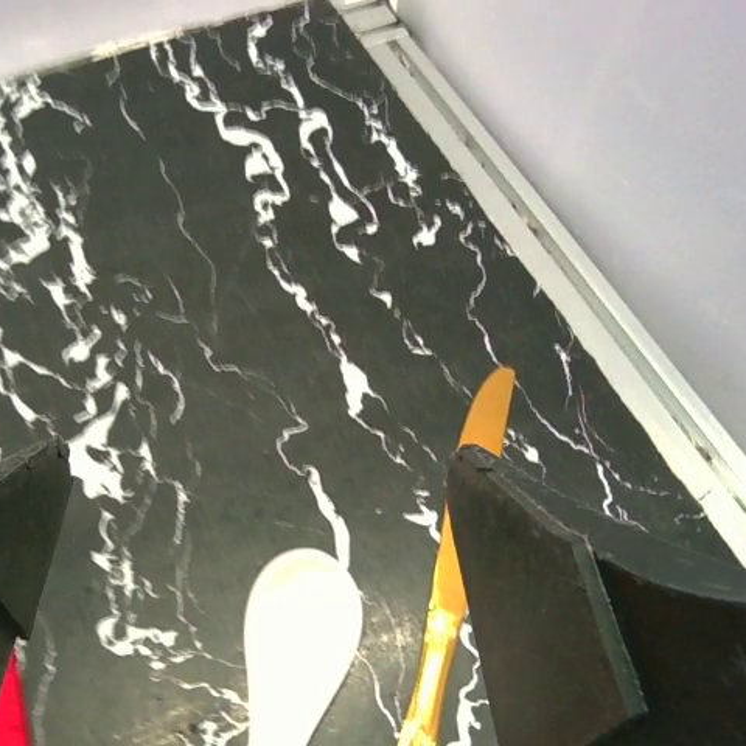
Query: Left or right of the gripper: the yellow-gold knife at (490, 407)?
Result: Right
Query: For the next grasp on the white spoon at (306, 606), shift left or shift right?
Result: Right
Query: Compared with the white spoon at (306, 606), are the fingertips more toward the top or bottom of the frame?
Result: Top
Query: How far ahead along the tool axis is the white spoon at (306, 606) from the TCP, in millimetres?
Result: 15 millimetres
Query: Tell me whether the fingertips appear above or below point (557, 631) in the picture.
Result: Above
